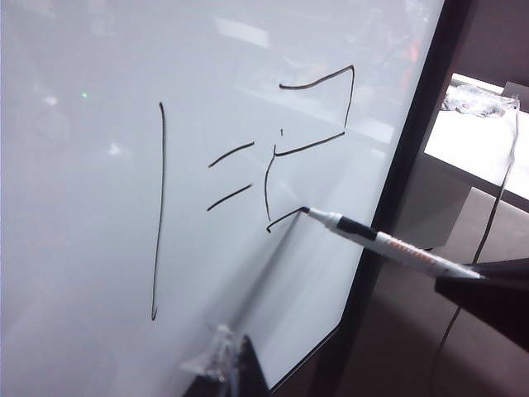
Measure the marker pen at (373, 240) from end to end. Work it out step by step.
Actual size ≈ 12.0 cm
Edges: (300, 209), (462, 277)
Size in pixels = √((462 - 300)² + (277 - 209)²) = 176 px
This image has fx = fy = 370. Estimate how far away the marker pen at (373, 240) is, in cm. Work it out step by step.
Depth = focal length × actual size / size in pixels = 370 × 12.0 / 176 = 25.2 cm
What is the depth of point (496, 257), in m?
1.794
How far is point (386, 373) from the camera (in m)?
1.224
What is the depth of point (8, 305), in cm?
14.8
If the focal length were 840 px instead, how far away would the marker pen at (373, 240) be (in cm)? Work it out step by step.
Depth = focal length × actual size / size in pixels = 840 × 12.0 / 176 = 57.3 cm
